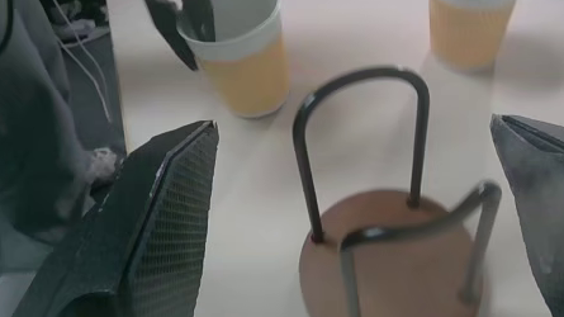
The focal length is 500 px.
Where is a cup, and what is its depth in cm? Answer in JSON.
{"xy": [245, 64], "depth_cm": 33.6}
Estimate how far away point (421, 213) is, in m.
0.297
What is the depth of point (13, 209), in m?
0.877
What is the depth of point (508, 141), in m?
0.096
